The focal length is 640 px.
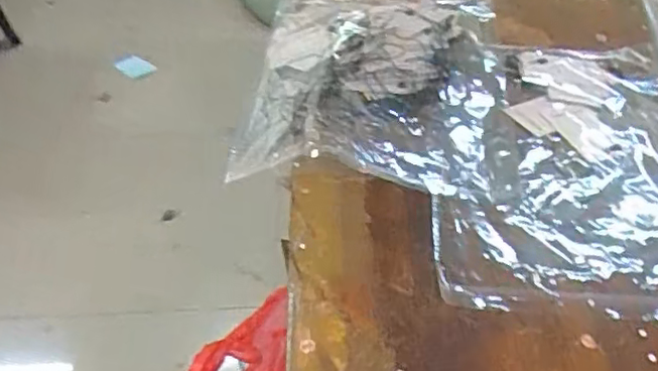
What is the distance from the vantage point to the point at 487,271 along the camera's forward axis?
0.454 m

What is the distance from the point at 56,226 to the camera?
172.1cm

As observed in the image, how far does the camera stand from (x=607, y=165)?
1.773ft

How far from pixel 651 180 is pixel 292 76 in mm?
339

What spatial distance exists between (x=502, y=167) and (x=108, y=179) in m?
1.346

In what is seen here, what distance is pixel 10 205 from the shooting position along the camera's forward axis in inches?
70.09

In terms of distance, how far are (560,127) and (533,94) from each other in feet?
0.171

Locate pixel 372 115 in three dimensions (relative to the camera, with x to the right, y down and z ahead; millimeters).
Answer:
(40, -61, 556)

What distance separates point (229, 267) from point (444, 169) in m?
0.924

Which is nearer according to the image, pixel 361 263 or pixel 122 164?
pixel 361 263

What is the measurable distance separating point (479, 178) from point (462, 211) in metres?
0.040

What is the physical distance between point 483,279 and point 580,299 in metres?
0.070

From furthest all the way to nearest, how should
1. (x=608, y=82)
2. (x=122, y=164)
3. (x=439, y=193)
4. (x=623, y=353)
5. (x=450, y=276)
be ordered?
(x=122, y=164) > (x=608, y=82) > (x=439, y=193) > (x=450, y=276) > (x=623, y=353)

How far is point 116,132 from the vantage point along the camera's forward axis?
1740mm

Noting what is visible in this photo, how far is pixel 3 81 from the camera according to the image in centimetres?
183.3

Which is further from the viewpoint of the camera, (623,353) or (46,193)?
(46,193)

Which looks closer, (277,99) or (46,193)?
(277,99)

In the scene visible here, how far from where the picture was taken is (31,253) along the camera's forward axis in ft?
5.690

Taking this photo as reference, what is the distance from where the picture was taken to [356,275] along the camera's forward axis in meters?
0.446

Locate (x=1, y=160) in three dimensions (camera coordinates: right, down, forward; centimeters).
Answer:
(-87.5, -6.6, 181.0)

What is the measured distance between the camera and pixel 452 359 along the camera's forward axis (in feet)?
1.301

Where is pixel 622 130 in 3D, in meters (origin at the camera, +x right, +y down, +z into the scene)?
(0.275, -0.051, 0.570)

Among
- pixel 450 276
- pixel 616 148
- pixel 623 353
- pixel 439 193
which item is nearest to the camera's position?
pixel 623 353
